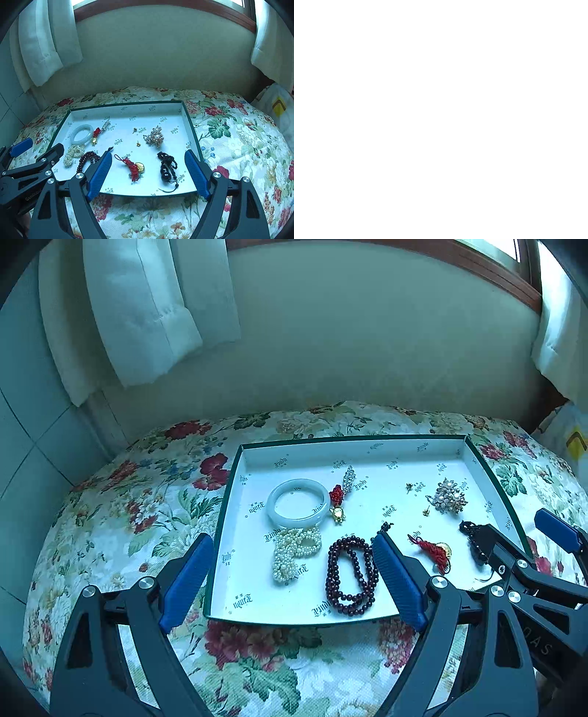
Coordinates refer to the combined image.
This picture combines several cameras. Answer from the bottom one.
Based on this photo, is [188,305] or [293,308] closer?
[188,305]

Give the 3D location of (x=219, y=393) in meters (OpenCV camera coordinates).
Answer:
(-0.162, -0.182, 0.457)

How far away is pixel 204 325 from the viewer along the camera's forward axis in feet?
0.908

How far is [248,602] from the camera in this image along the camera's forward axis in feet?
0.595

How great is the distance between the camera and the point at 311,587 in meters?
0.188

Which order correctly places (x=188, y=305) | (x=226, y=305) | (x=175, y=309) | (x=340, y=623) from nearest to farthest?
(x=340, y=623) → (x=175, y=309) → (x=188, y=305) → (x=226, y=305)

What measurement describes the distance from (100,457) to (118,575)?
1.703 ft

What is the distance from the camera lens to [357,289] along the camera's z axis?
11.90 inches

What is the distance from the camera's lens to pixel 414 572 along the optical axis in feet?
0.256

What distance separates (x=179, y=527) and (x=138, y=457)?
0.844 feet

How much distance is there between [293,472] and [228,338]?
25.2 cm

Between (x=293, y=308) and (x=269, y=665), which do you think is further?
(x=293, y=308)

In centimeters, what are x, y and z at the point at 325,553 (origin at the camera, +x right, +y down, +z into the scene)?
(3.1, 7.4, 21.0)

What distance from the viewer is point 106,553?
0.723ft

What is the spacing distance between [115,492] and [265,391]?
14.15 inches

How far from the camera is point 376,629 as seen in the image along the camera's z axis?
153mm

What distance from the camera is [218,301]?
264 millimetres
